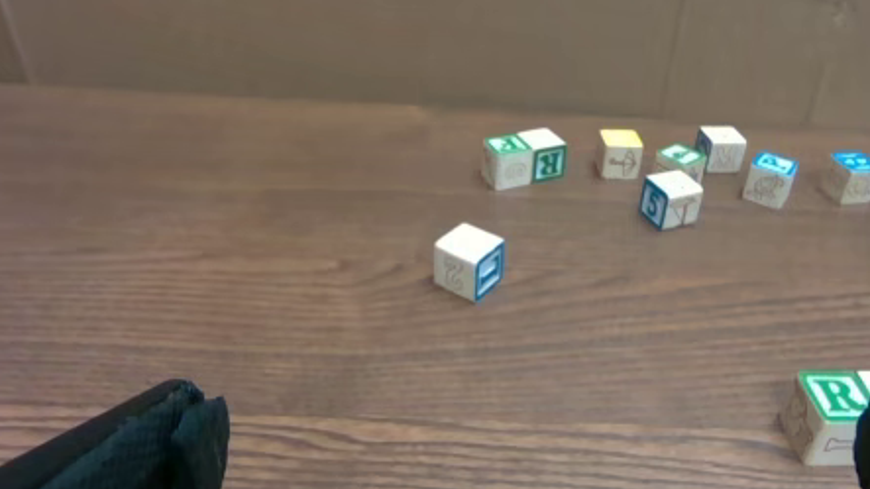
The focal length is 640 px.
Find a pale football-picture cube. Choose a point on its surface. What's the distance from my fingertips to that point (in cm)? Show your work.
Where the fingertips would meet: pixel (512, 420), depth ≈ 9.5 cm
Pale football-picture cube: pixel (470, 250), depth ≈ 36.7 cm
Ahead = object depth - fingertip depth = 36.7 - 9.5 = 27.2 cm
Right of the fingertips ≈ -2.7 cm
Down from the fingertips ≈ -0.2 cm
Total distance = √(ahead² + right² + down²) = √(27.2² + (-2.7)² + (-0.2)²) = 27.3 cm
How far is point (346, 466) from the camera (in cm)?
27.5
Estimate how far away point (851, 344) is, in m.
0.36
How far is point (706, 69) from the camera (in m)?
0.61
